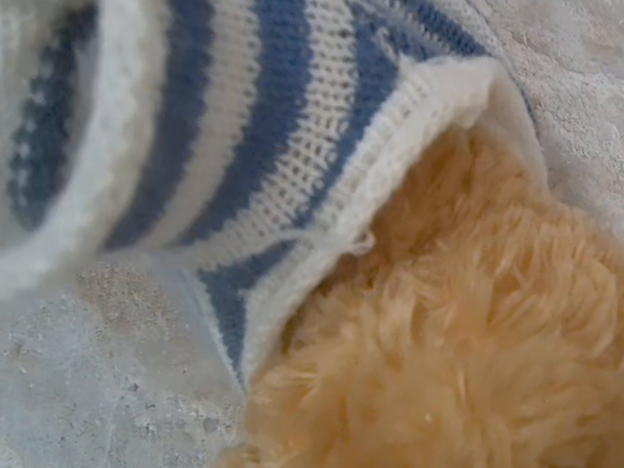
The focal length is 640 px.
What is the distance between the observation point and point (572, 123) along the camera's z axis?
286 millimetres

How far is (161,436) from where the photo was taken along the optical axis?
0.25m

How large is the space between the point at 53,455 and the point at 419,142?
0.18 m

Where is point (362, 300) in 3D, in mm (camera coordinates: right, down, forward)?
(10, 11, 113)

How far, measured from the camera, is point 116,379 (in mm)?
251

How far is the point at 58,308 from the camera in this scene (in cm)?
25.8

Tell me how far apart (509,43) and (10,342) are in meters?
0.23

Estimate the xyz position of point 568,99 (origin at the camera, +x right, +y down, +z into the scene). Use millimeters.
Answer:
(125, -61, 290)

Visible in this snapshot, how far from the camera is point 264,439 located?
11.9 cm

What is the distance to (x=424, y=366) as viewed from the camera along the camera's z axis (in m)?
0.10

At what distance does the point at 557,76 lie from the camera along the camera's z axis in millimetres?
294

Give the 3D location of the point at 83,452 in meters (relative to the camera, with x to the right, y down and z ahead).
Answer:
(-0.068, 0.065, 0.244)

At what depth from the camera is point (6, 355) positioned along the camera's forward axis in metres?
0.25

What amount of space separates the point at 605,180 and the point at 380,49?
20.8 centimetres

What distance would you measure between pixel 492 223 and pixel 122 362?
0.17 metres

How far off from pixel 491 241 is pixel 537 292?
12mm

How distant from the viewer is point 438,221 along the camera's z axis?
11.8 centimetres
